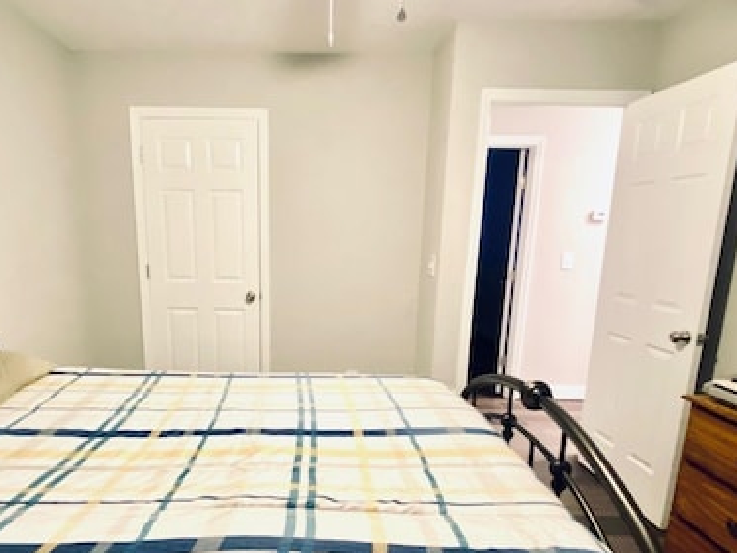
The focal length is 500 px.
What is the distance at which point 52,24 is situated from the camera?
2.81 meters

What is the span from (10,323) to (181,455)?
1.78 m

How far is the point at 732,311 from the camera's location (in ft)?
7.95

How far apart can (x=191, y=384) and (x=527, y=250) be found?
129 inches

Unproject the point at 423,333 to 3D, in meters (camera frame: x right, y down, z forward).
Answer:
(0.34, 0.41, 3.45)

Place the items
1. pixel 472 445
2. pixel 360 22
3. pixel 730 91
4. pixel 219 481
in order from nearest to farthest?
pixel 219 481, pixel 472 445, pixel 730 91, pixel 360 22

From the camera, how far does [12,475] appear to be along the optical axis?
1115 millimetres

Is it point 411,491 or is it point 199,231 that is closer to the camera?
point 411,491

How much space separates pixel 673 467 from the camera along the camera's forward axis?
7.82 ft

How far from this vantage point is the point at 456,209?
3063mm

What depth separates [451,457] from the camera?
1369 mm

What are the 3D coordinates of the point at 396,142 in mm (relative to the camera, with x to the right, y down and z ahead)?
(143, -838, 3514)

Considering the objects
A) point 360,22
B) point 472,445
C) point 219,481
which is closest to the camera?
point 219,481

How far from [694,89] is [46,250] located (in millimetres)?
3343

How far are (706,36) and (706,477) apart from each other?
206 cm

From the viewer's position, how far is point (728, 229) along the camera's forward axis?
250 cm

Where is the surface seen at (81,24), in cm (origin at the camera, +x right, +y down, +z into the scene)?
(-160, -136, 281)

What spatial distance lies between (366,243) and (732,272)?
1954 mm

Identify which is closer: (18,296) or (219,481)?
(219,481)

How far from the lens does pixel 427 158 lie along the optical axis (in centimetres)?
354

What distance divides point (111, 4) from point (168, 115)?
759mm

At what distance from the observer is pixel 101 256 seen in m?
3.30

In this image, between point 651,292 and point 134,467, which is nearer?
point 134,467
